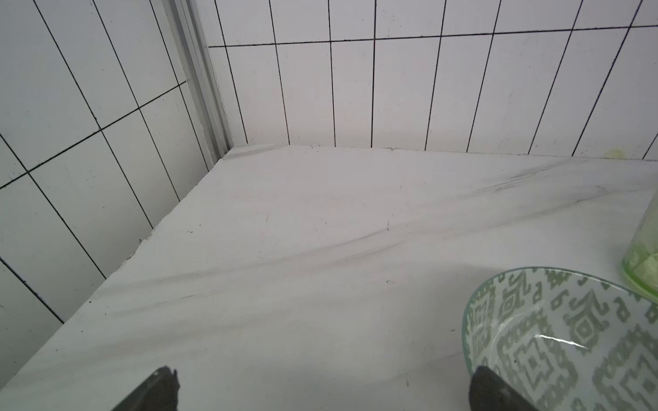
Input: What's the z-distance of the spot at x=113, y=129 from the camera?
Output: 0.315 m
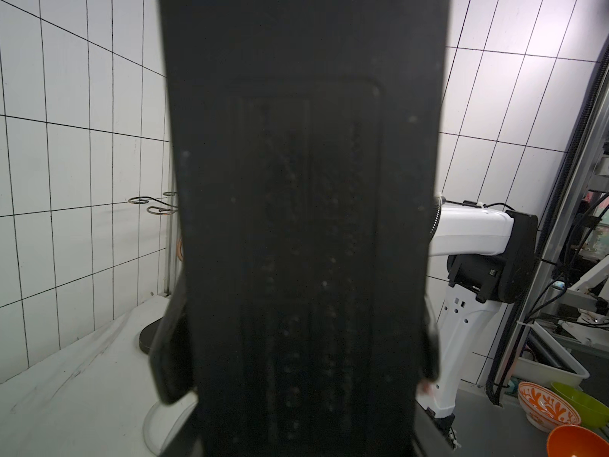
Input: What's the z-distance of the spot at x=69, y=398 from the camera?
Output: 0.462 m
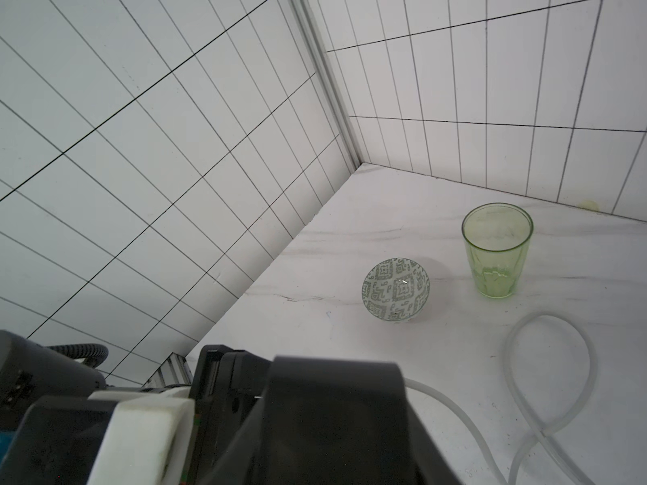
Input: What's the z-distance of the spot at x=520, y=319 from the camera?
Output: 0.410 m
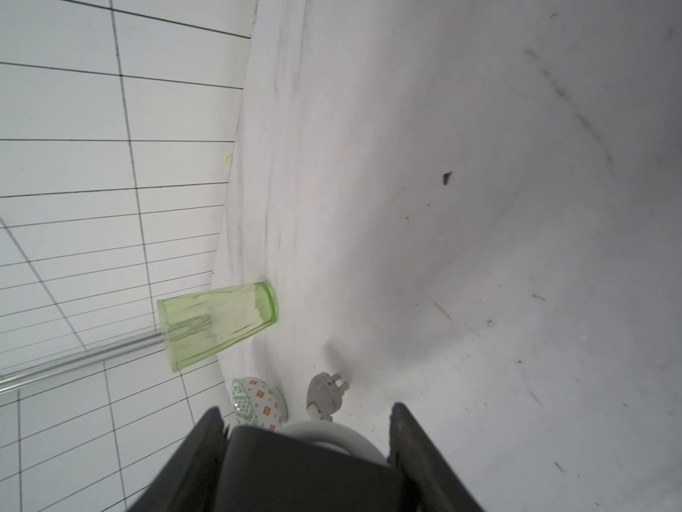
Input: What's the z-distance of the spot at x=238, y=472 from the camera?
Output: 0.069 m
